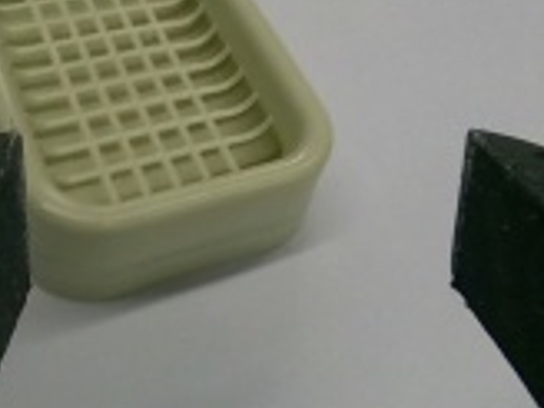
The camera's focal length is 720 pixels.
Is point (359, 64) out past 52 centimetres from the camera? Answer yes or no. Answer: no
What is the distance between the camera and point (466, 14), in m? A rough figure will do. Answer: 0.29 metres
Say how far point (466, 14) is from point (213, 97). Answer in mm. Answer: 127 millimetres
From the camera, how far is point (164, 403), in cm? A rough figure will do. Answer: 17 centimetres
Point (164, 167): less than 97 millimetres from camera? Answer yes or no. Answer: no
